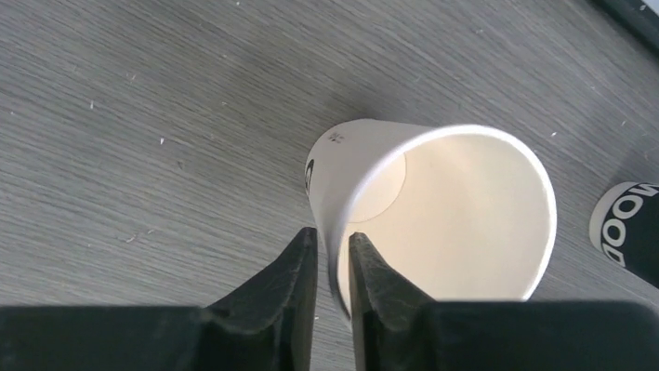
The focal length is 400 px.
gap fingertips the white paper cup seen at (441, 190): 7.7cm
